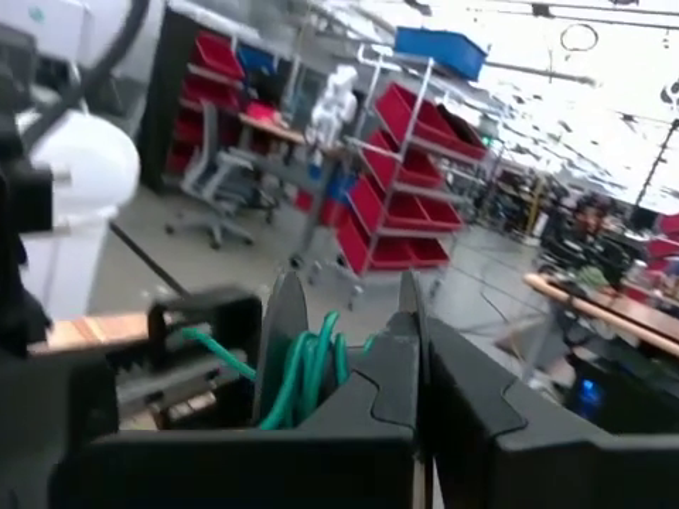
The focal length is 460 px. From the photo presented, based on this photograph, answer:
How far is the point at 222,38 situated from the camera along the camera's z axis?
445.5 centimetres

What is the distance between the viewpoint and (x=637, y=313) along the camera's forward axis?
2.040 metres

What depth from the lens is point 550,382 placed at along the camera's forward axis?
2.909m

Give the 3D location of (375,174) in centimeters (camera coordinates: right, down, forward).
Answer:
(25.2, -54.6, 312.4)

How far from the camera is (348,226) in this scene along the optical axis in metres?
3.389

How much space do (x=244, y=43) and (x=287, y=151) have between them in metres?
1.424

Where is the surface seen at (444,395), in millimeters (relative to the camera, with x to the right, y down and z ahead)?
(18, 24, 78)

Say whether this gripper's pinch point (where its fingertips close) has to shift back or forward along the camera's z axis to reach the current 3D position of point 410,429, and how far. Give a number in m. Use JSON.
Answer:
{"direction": "back", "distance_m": 0.051}

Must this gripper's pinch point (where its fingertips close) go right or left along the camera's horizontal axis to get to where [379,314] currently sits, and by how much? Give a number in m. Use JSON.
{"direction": "right", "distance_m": 0.274}

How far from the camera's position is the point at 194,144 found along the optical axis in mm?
4428

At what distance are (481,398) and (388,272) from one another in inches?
131.09

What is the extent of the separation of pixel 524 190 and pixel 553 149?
0.559 metres

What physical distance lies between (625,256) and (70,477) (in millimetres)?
2615

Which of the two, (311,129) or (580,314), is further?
(311,129)

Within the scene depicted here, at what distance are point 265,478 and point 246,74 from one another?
4.803 meters

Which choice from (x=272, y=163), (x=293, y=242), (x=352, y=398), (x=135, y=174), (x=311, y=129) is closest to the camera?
(x=352, y=398)

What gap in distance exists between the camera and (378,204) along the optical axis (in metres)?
3.132

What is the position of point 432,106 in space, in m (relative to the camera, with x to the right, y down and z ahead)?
(0.656, -1.042, 3.185)

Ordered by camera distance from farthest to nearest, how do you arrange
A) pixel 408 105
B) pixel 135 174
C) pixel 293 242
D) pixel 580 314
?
pixel 293 242 > pixel 408 105 > pixel 580 314 > pixel 135 174

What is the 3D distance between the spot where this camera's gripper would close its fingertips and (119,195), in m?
1.943

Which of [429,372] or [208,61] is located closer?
[429,372]

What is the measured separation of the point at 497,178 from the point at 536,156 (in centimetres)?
51.1

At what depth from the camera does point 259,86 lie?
14.621 feet

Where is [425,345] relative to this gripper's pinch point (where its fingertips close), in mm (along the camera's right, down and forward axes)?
(-3, -1, -20)

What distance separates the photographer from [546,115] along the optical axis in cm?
501.3

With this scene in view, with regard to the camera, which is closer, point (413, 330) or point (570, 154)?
point (413, 330)

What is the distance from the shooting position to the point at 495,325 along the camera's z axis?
3663 millimetres
